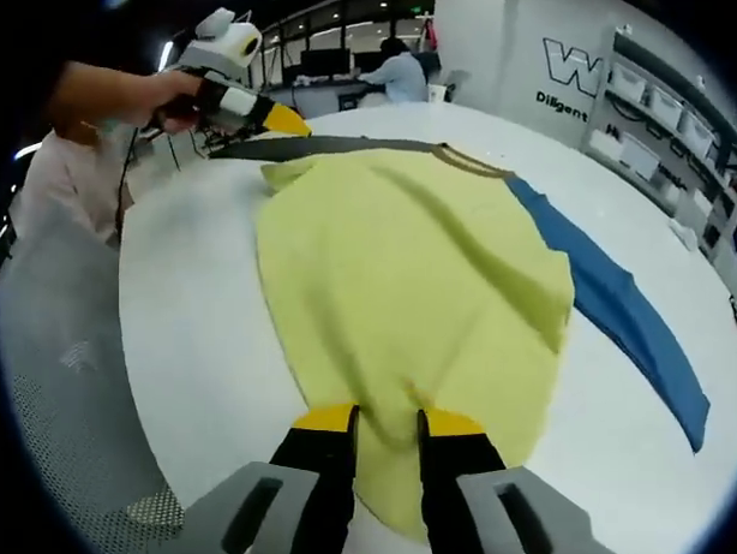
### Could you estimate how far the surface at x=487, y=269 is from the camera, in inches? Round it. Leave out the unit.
7

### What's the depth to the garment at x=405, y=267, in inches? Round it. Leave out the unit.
7

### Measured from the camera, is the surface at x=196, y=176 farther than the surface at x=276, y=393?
Yep

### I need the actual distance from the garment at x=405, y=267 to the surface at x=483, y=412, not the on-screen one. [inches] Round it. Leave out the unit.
4

